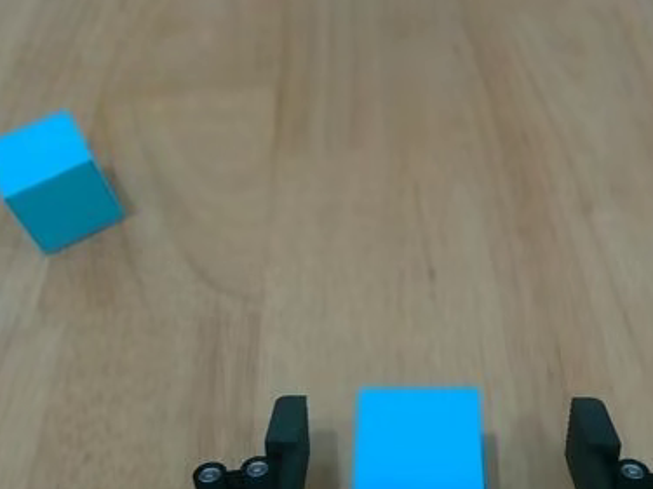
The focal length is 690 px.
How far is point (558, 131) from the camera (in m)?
0.257
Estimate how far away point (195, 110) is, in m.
0.276
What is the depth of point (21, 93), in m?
0.288
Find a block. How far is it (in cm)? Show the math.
Position in the image: (420, 462)
Opposite edges: (352, 466), (486, 466)
Apparent span = 486 - 352 = 134 px
Physical span: about 3.0 cm
Depth = focal length * physical span / apparent span = 690 * 3.0 / 134 = 15.4 cm
